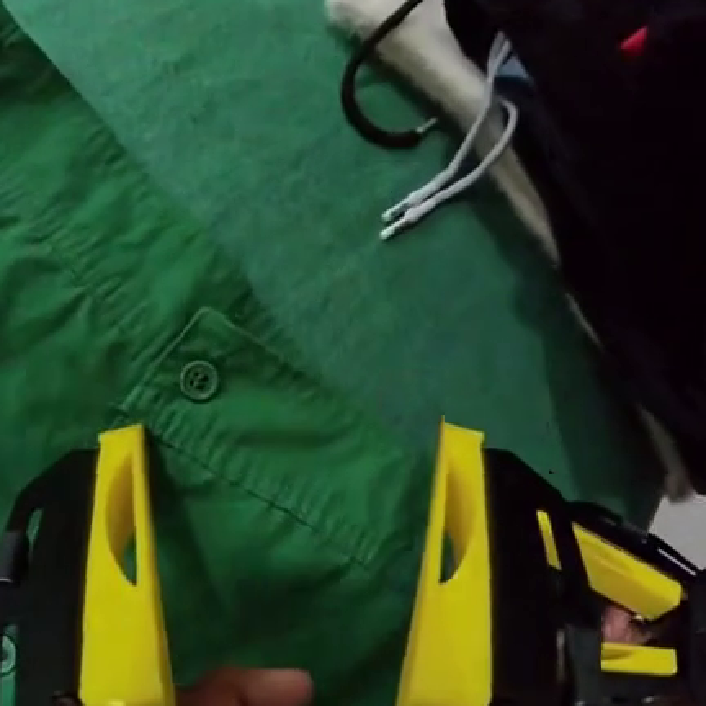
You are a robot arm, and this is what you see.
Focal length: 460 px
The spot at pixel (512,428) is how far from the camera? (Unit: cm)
Maybe 27.5 centimetres.

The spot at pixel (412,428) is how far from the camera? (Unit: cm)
Maybe 24.5 centimetres.

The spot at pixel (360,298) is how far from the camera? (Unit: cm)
Maybe 24.8 centimetres.

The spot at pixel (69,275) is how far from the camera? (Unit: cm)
Maybe 18.6 centimetres.

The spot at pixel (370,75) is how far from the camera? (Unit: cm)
Maybe 28.3 centimetres.

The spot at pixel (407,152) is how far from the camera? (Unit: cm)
Maybe 28.3 centimetres.

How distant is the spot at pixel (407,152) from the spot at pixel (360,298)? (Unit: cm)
They're about 10.9 centimetres apart.

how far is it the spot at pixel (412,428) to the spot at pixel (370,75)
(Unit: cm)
About 22.9 centimetres apart.

